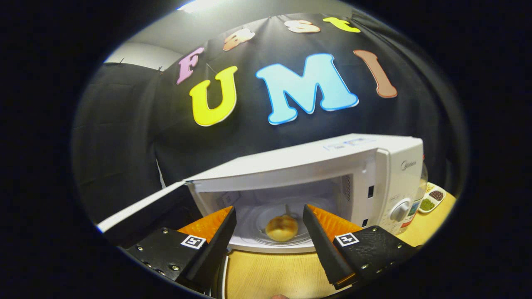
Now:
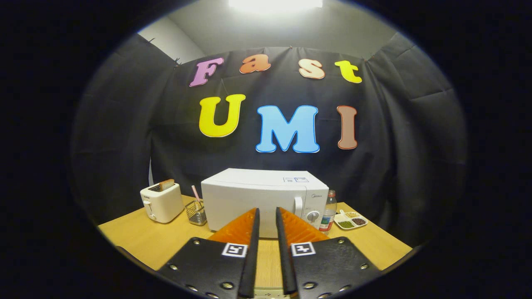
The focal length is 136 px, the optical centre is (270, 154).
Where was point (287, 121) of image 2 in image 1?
[300, 75]
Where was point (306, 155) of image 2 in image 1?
[344, 114]
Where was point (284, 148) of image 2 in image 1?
[309, 110]
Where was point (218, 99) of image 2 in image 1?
[207, 81]
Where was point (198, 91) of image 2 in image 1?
[186, 84]
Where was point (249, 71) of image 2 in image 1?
[234, 46]
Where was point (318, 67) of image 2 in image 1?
[308, 24]
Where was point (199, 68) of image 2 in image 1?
[182, 65]
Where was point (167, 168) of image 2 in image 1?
[176, 178]
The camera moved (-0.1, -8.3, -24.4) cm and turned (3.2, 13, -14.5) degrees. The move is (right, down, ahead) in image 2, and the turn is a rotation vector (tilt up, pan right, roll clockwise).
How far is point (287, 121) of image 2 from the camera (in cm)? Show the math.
In image 1: (300, 75)
Lens distortion: too large to triangulate
Depth by eye ≈ 72.1 cm
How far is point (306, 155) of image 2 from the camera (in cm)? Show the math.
In image 1: (344, 114)
Lens distortion: too large to triangulate
Depth by eye ≈ 71.5 cm
